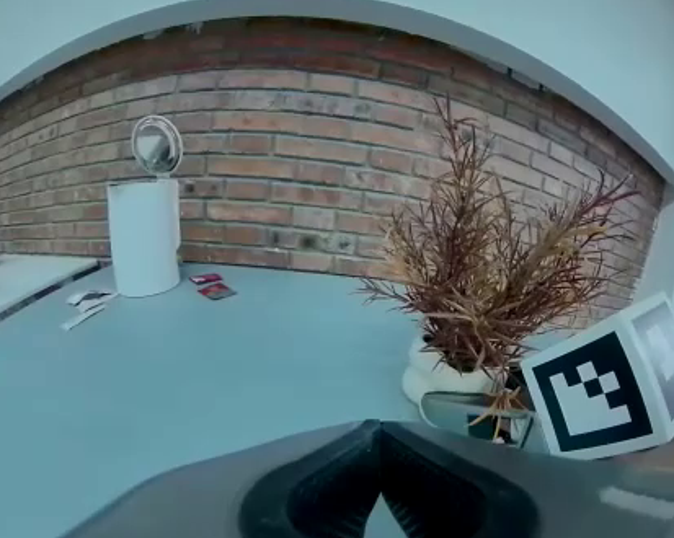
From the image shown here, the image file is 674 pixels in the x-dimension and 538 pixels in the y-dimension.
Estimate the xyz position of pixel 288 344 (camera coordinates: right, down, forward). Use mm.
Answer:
(-70, 104, 331)

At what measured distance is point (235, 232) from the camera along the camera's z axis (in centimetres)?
64.4

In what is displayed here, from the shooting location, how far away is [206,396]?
0.225m

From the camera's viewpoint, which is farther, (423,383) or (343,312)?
(343,312)

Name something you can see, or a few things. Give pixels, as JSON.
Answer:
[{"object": "plant", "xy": [495, 274]}]

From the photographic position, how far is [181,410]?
204 millimetres

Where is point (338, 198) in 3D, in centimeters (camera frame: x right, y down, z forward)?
(0.2, -17.9, 62.1)

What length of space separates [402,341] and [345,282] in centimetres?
26.6

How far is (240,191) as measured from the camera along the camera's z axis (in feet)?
2.030

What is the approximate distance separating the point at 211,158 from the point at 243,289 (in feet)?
1.184

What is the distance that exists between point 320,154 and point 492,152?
0.456m

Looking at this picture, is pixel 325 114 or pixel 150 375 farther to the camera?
pixel 325 114

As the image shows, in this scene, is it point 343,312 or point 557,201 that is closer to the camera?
point 343,312

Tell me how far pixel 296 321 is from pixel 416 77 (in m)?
0.647

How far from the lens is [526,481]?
3.9 centimetres

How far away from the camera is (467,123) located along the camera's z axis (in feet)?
1.830

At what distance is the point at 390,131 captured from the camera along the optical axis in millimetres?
577

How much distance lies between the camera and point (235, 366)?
278 mm
